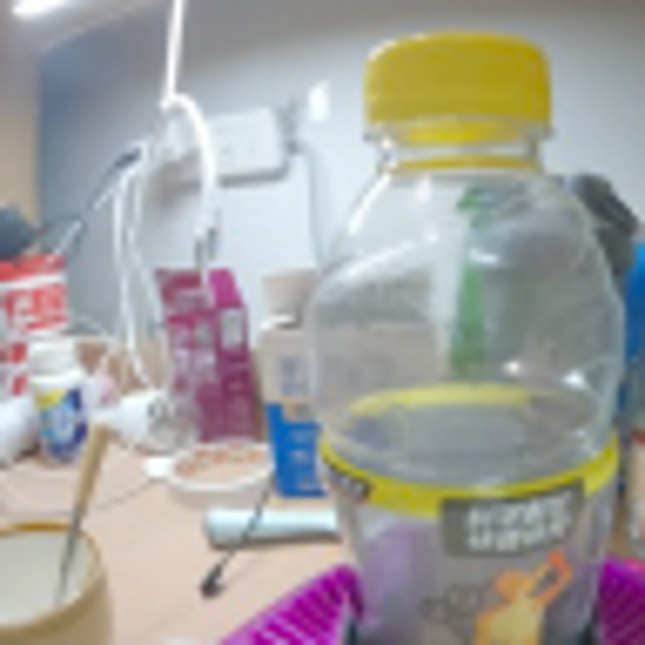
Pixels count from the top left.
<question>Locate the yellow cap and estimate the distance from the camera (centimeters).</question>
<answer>460,90, 9.1 centimetres</answer>
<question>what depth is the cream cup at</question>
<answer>24.7 centimetres</answer>
